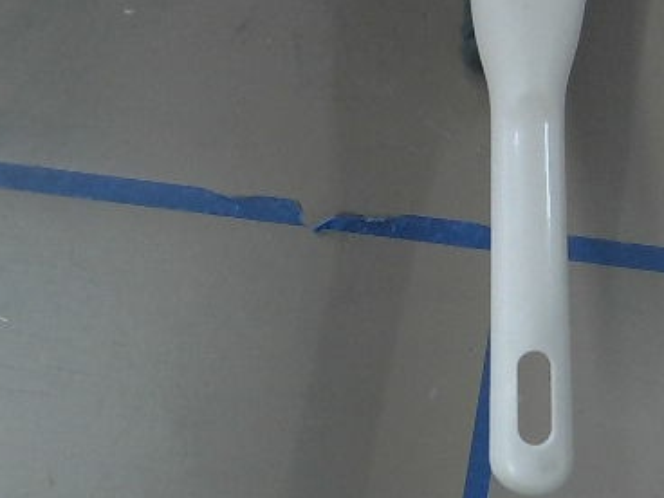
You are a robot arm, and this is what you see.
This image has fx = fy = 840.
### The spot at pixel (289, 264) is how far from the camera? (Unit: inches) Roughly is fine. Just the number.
13

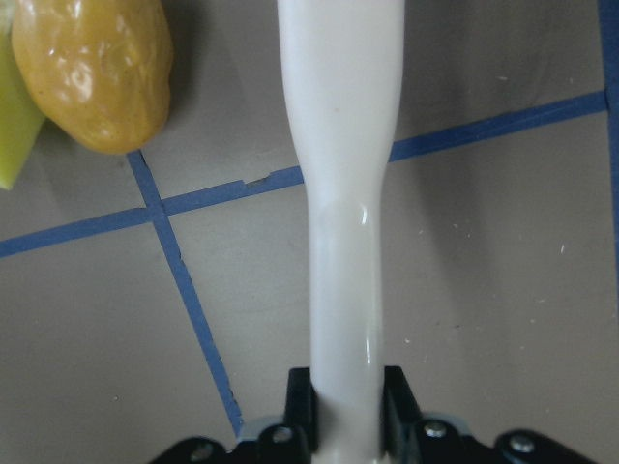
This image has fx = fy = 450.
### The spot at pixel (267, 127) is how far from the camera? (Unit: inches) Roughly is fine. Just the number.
9

